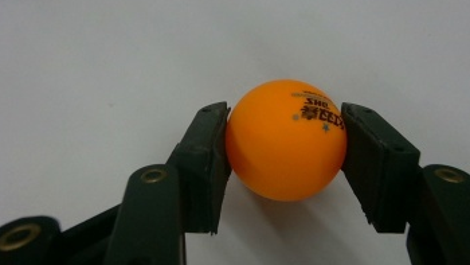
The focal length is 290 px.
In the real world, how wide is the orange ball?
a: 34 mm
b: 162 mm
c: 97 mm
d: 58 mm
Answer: a: 34 mm
